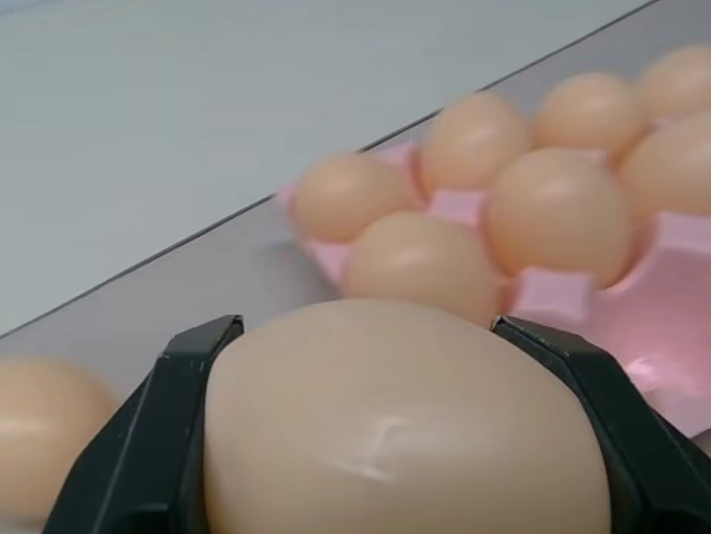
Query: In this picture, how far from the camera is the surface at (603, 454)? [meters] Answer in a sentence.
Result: The distance between the lens and the surface at (603, 454) is 0.068 m.
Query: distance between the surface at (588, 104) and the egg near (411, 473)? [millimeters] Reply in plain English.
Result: Straight-line distance, the surface at (588, 104) to the egg near (411, 473): 185 mm.
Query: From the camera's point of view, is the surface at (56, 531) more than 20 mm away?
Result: yes
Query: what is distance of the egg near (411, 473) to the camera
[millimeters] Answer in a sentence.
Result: Looking through the camera, the egg near (411, 473) is about 62 mm away.
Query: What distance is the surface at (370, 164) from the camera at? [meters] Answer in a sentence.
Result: The estimated depth of the surface at (370, 164) from the camera is 0.195 m.
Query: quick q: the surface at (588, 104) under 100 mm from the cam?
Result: no
